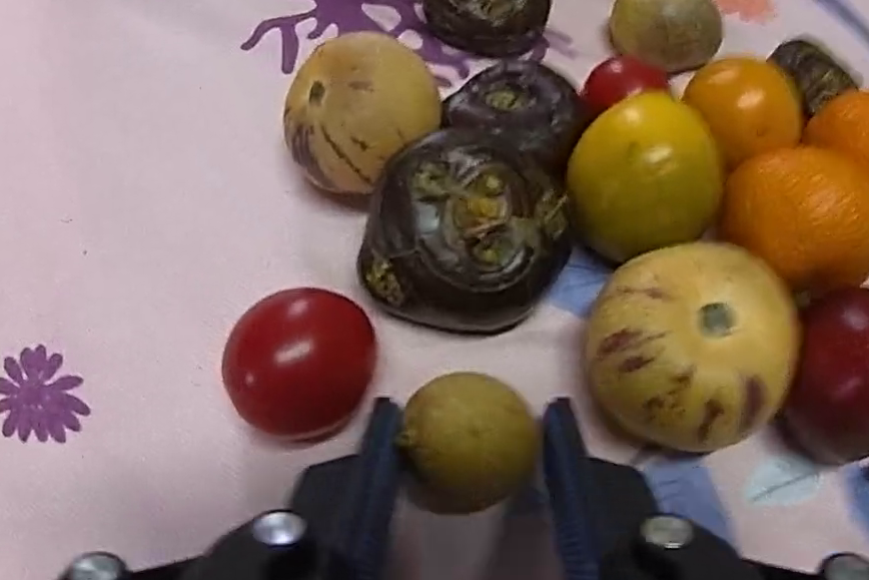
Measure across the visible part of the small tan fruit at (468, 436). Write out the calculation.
Physical span ≈ 2.7 cm
Endpoints: (451, 372), (488, 508)
Span in the image = sqrt((488 - 451)^2 + (508 - 372)^2) = 141 px
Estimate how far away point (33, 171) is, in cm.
15.5
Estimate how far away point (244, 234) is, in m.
0.150
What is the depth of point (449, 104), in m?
0.164
